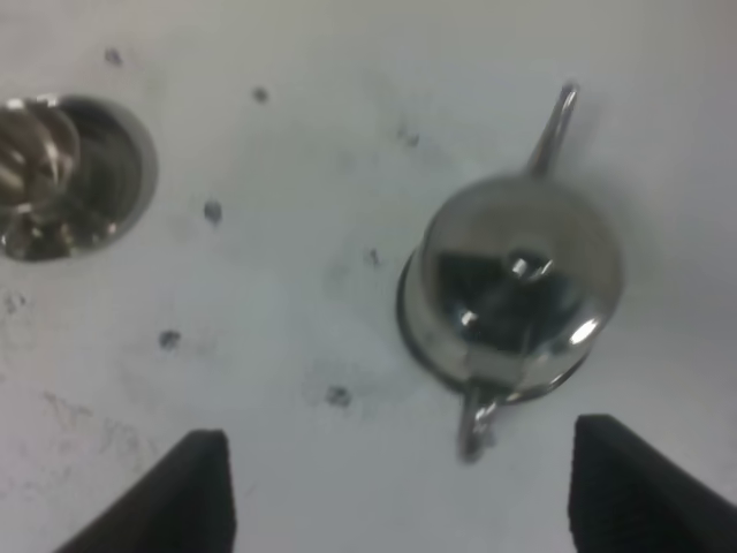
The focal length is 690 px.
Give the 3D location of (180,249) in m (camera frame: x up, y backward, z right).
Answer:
(0.016, -0.359, -0.096)

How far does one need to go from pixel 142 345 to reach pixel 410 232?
0.477 feet

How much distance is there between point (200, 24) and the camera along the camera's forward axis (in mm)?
394

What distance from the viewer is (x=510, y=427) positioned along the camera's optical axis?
0.324 meters

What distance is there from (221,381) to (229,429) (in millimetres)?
23

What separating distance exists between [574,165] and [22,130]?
0.902ft

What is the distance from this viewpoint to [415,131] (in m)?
0.369

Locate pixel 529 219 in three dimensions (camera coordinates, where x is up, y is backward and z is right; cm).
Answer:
(2.1, -24.2, 5.6)

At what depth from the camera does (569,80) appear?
372 mm

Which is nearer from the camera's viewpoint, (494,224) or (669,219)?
(494,224)

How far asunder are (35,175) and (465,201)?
22.1cm

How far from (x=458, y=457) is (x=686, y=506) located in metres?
0.242

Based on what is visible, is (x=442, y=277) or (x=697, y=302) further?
(x=697, y=302)

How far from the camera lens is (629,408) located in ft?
1.061

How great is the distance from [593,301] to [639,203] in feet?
0.442

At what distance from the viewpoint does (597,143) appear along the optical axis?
0.362 m

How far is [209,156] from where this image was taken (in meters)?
0.372

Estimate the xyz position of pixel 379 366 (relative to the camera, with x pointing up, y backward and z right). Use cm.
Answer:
(-4.2, -33.6, 0.6)

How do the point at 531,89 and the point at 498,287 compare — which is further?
the point at 531,89

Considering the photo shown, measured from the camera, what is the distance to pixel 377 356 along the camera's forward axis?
0.337 m

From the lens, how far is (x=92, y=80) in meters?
0.386
